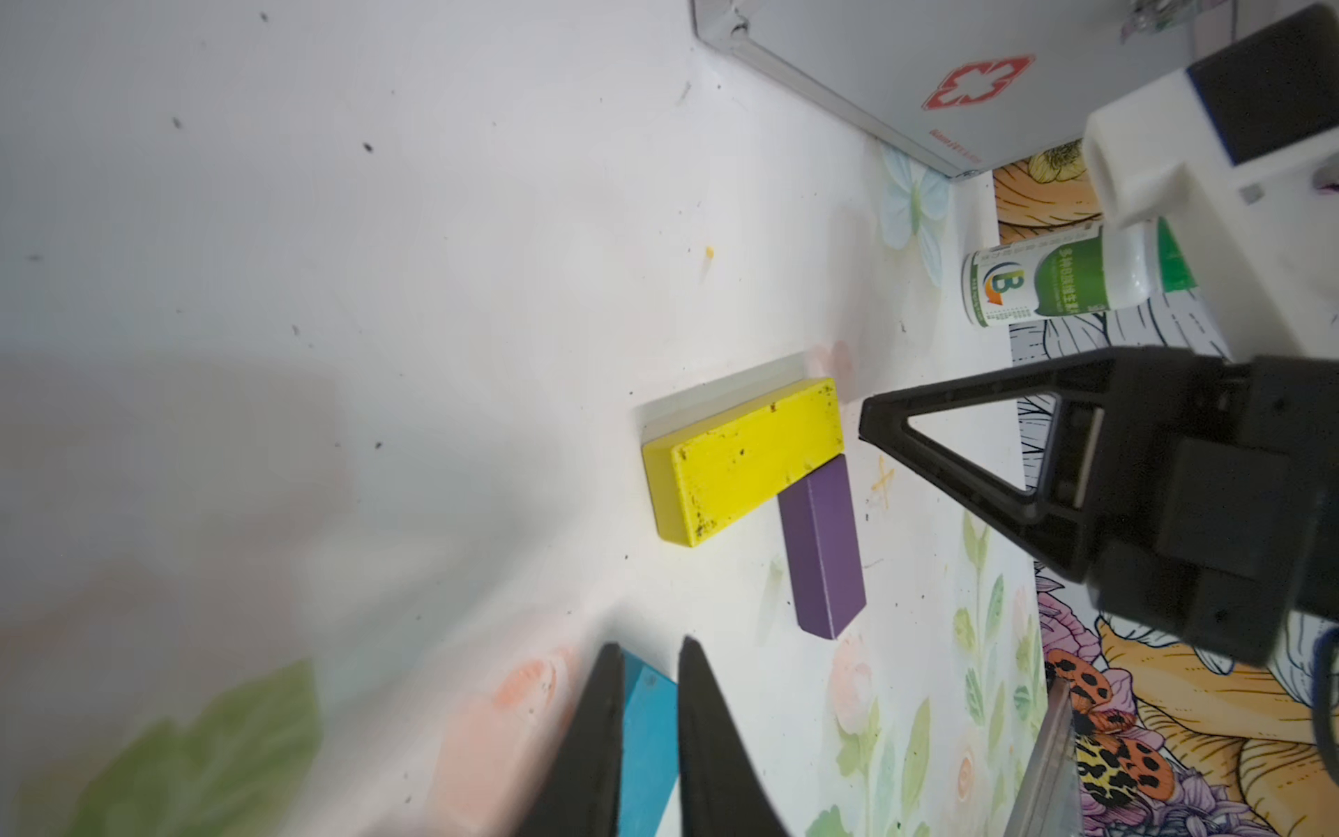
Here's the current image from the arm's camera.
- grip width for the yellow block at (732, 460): 31 millimetres.
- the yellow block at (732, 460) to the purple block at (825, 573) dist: 66 millimetres.
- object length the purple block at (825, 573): 61 millimetres.
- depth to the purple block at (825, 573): 176 millimetres.
